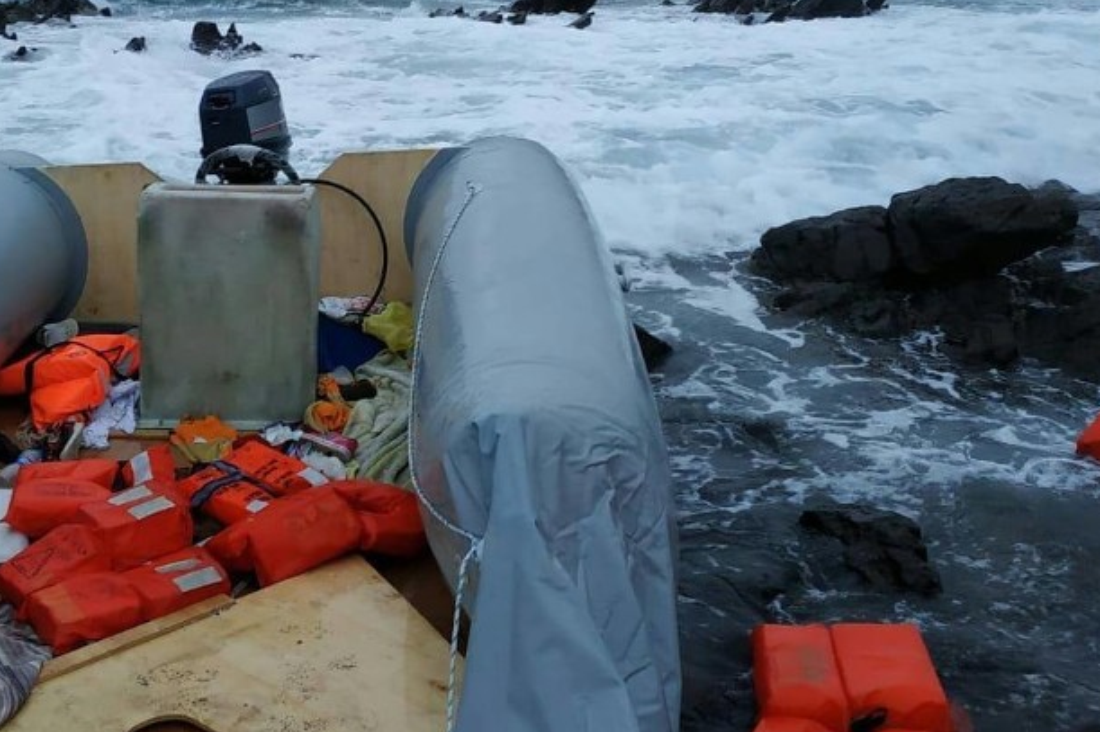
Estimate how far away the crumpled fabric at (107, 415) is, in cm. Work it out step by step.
Endpoints: (137, 380), (87, 449)
Real size ≈ 29.8 cm
Size in pixels = √((137 - 87)² + (449 - 380)²) = 85 px
Focal length ≈ 1320 px
Distance = focal length × real size / size in pixels = 1320 × 29.8 / 85 = 462.8 cm
